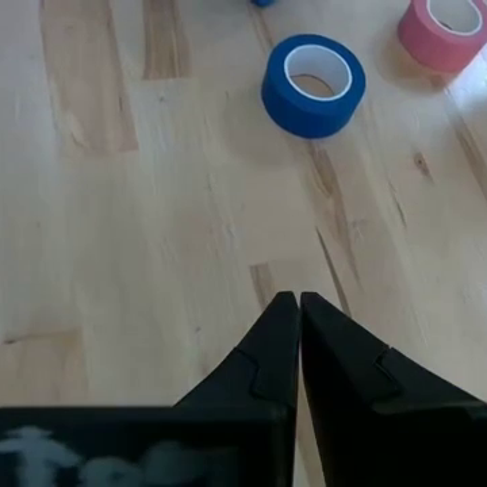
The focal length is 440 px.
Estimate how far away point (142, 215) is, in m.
0.235
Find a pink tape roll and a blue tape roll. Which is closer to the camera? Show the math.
Pink tape roll: pixel (447, 26), depth ≈ 31.9 cm
Blue tape roll: pixel (311, 115), depth ≈ 25.7 cm
Comparison: 25.7 < 31.9
Answer: blue tape roll
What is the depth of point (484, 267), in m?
0.264
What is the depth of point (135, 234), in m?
0.231
